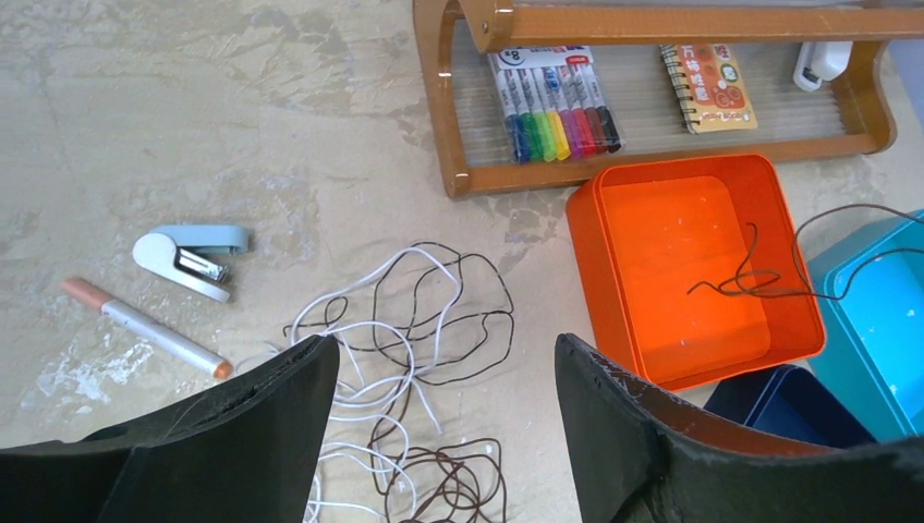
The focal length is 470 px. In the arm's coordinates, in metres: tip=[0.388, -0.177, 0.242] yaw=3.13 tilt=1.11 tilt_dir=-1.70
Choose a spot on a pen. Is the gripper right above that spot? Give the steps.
Pen: pixel (78, 288)
Spot straight below the gripper: (389, 372)
Error right in the picture ≈ -0.213 m
Error up in the picture ≈ 0.053 m
Picture right, in the arm's axes = (cos(yaw), sin(yaw)) = (cos(3.13), sin(3.13)) = (-1.000, 0.012)
Picture up, in the arm's axes = (-sin(yaw), cos(yaw)) = (-0.012, -1.000)
Move = error right × picture right + error up × picture up = -0.213 × (-1.000, 0.012) + 0.053 × (-0.012, -1.000) = (0.212, -0.056) m
New position = tip + move = (0.388, -0.177) + (0.212, -0.056) = (0.600, -0.233) m
Length of the move = √(0.212² + (-0.056)²) = 0.219 m
Lined up (within 0.02 m)? 0.219 ≥ 0.02, so no
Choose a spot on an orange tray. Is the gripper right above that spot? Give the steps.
Orange tray: pixel (659, 215)
Spot straight below the gripper: (389, 372)
Error right in the picture ≈ 0.248 m
Error up in the picture ≈ 0.149 m
Picture right, in the arm's axes = (cos(yaw), sin(yaw)) = (cos(3.13), sin(3.13)) = (-1.000, 0.012)
Picture up, in the arm's axes = (-sin(yaw), cos(yaw)) = (-0.012, -1.000)
Move = error right × picture right + error up × picture up = 0.248 × (-1.000, 0.012) + 0.149 × (-0.012, -1.000) = (-0.250, -0.146) m
New position = tip + move = (0.388, -0.177) + (-0.250, -0.146) = (0.138, -0.323) m
Length of the move = √((-0.250)² + (-0.146)²) = 0.290 m
Lined up (within 0.02 m)? 0.290 ≥ 0.02, so no
